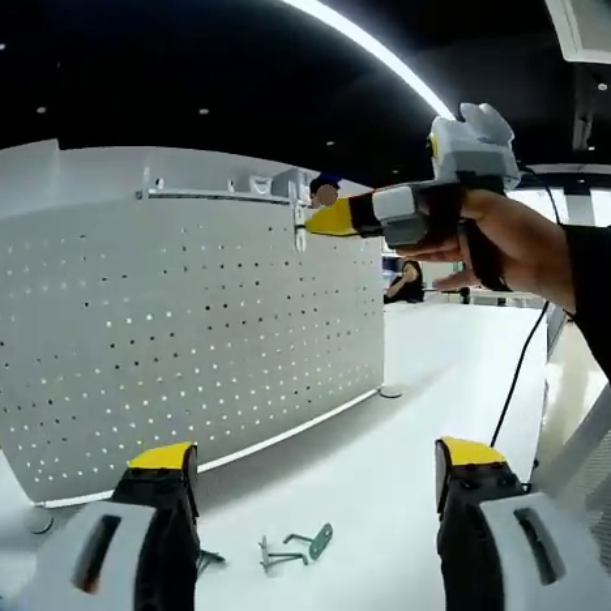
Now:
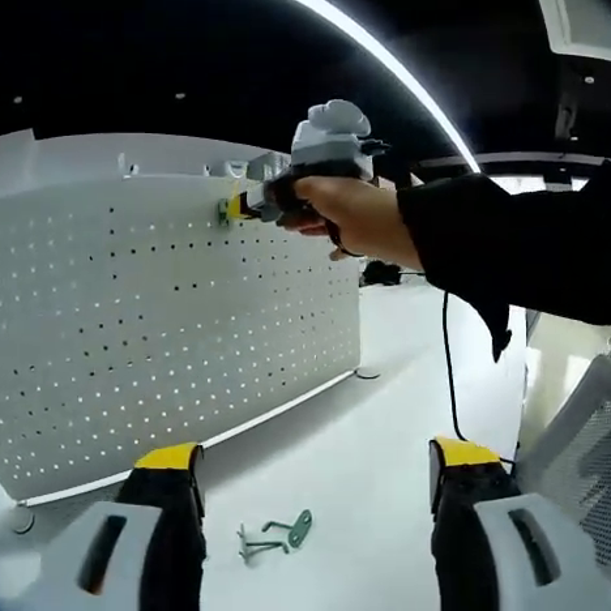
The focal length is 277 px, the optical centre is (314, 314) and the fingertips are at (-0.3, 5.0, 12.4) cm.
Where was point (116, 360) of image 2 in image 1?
[145, 376]
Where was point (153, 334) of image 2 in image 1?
[183, 352]
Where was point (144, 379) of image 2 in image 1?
[171, 394]
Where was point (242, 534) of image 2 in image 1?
[263, 545]
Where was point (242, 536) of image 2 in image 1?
[263, 547]
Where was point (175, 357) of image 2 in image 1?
[204, 374]
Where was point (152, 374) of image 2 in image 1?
[179, 390]
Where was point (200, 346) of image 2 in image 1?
[228, 364]
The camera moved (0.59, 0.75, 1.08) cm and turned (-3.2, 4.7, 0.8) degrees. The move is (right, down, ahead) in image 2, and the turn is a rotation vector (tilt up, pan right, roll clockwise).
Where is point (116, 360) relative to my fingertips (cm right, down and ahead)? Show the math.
Same point in image 1: (145, 376)
Lens distortion: too large to triangulate
Estimated depth ≈ 25.9 cm
Right of the camera ≈ -23.0 cm
Down from the camera ≈ 5.4 cm
From the fingertips = (right, down, depth) - fingertips = (-23.0, 5.4, 25.9) - (-0.3, 5.0, 12.4) = (-22.7, 0.4, 13.5) cm
Is that point where the fingertips would close? no
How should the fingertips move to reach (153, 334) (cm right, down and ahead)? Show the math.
Same point in image 1: (183, 352)
Lens distortion: too large to triangulate
Estimated depth ≈ 29.2 cm
Right of the camera ≈ -19.3 cm
Down from the camera ≈ 2.4 cm
From the fingertips = (right, down, depth) - fingertips = (-19.3, 2.4, 29.2) - (-0.3, 5.0, 12.4) = (-19.0, -2.6, 16.8) cm
Is that point where the fingertips would close? no
